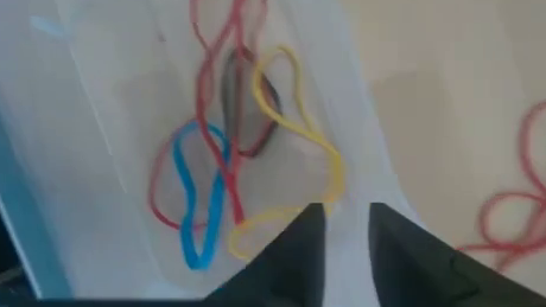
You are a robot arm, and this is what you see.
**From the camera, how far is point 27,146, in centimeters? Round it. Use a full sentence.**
Point 27,146 has a depth from the camera of 20cm.

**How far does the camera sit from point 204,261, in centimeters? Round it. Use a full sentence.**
The range from the camera to point 204,261 is 21cm.

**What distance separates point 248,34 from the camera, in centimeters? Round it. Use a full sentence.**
In this image, the depth of point 248,34 is roughly 20cm.

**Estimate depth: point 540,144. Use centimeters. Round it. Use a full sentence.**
By my estimate, point 540,144 is 21cm from the camera.

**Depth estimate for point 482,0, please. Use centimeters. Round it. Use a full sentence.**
The distance between the lens and point 482,0 is 21cm.

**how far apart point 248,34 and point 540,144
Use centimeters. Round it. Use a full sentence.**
Measured point to point, point 248,34 and point 540,144 are 18cm apart.

